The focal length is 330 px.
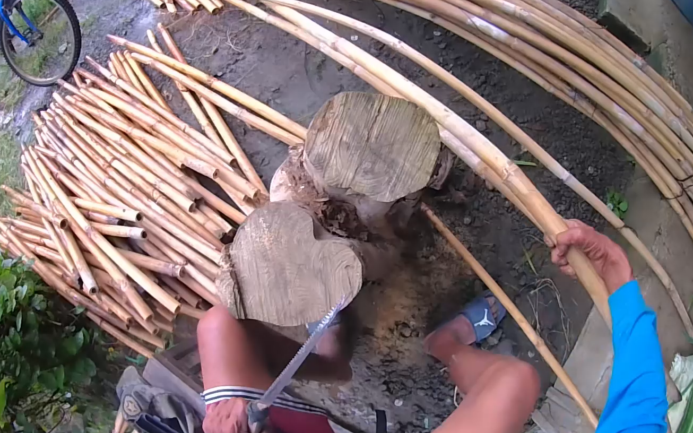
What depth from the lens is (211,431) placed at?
375 mm

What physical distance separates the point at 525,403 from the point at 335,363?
499 mm

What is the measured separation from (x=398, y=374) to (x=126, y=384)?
76.6 cm

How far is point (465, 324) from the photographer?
835mm

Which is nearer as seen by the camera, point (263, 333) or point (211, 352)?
point (211, 352)

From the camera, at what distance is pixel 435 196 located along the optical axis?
93.4 cm

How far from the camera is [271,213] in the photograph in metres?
0.516

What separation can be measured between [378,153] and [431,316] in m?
0.602

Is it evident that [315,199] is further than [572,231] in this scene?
Yes

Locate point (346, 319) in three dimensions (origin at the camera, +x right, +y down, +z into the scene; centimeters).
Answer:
(0.1, 30.3, 93.2)

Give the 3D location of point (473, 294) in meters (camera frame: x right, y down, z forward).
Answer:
(0.383, 0.225, 0.904)

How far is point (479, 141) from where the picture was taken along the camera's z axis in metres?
0.500

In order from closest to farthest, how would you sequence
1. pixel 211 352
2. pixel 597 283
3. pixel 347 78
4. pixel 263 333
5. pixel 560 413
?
1. pixel 597 283
2. pixel 211 352
3. pixel 263 333
4. pixel 560 413
5. pixel 347 78

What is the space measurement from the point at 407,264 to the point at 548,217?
54.1 centimetres

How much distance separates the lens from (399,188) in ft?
1.730

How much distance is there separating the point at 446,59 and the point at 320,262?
89.6 centimetres

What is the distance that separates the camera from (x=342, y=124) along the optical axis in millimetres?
529

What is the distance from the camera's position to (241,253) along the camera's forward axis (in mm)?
519

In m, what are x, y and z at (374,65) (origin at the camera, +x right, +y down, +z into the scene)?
(0.057, -0.319, 0.631)

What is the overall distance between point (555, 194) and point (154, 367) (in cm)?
123.8

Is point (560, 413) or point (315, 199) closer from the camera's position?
point (315, 199)

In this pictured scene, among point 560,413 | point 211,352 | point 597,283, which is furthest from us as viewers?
point 560,413

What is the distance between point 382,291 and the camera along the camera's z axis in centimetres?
93.9
